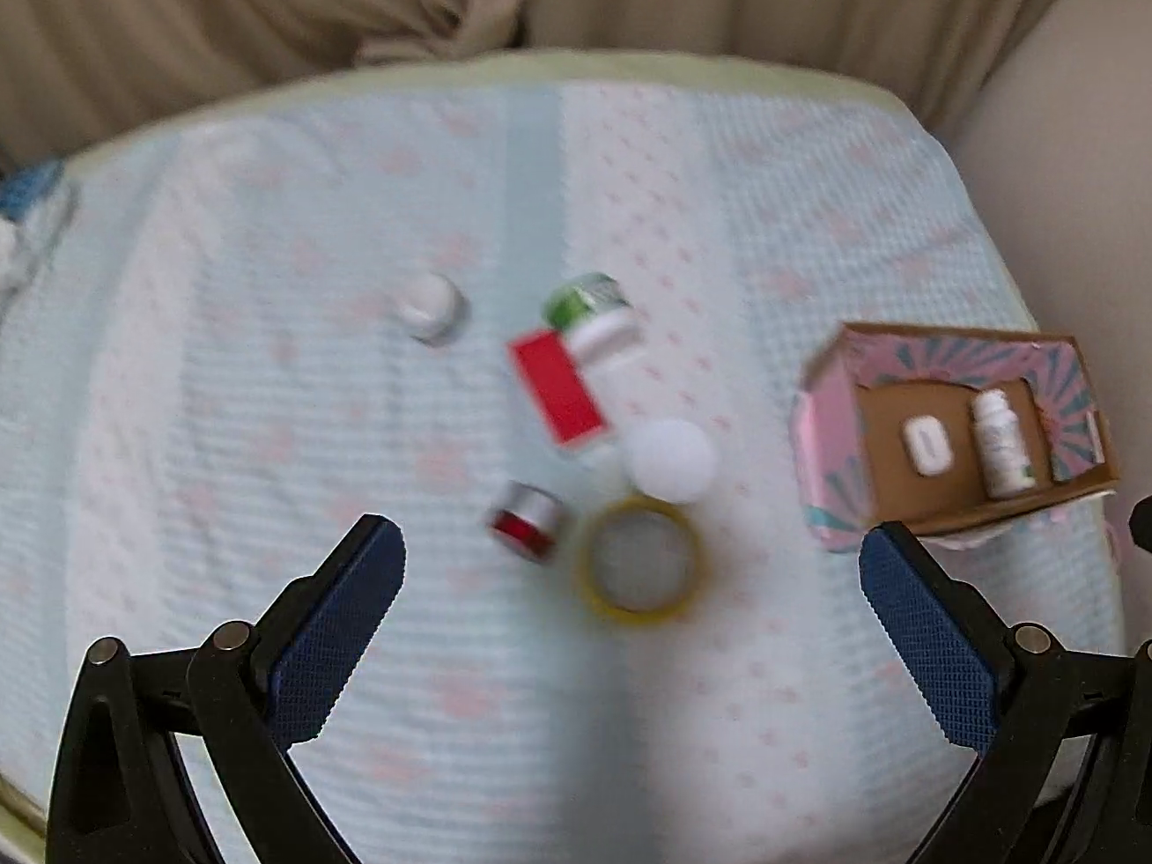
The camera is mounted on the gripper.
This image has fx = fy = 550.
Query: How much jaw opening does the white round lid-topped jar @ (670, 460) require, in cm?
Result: 7.4 centimeters
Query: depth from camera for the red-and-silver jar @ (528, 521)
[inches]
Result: 14.9 inches
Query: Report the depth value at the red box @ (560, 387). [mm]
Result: 439 millimeters
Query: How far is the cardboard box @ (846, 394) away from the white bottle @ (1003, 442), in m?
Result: 0.213 meters
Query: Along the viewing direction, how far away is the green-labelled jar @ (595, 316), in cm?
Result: 44.3 centimeters
